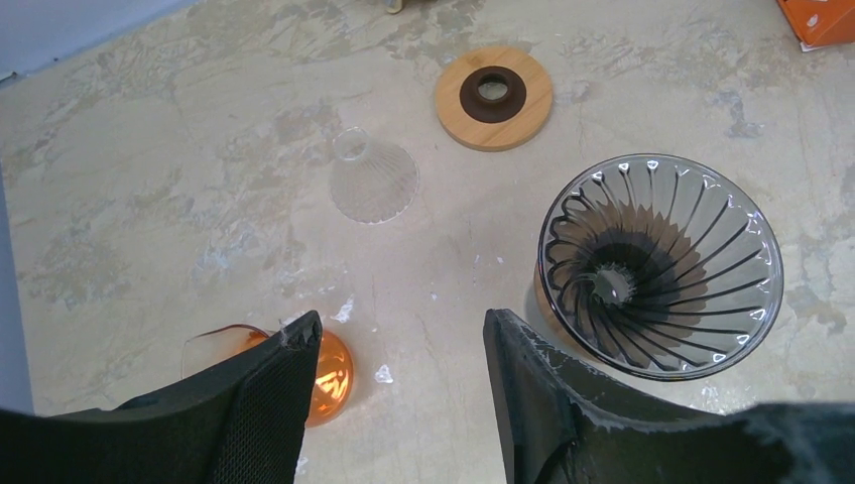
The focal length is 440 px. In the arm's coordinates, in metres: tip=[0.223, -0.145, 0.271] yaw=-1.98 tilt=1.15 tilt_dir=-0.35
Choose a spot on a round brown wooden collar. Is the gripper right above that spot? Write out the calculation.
Round brown wooden collar: pixel (491, 123)
Spot straight below the gripper: (461, 362)
Offset right in the image: about 0.036 m
Offset up in the image: about 0.232 m
Image right, in the arm's axes = (cos(yaw), sin(yaw)) = (cos(-1.98), sin(-1.98)) = (-0.398, -0.917)
Image up, in the arm's axes = (-sin(yaw), cos(yaw)) = (0.917, -0.398)
Move = offset right * image right + offset up * image up = 0.036 * (-0.398, -0.917) + 0.232 * (0.917, -0.398) = (0.198, -0.125) m
Goal = tip + move = (0.223, -0.145) + (0.198, -0.125) = (0.421, -0.270) m
Length of the move = sqrt(0.198^2 + (-0.125)^2) = 0.234 m
Lined up (within 0.02 m)? 0.234 >= 0.02, so no
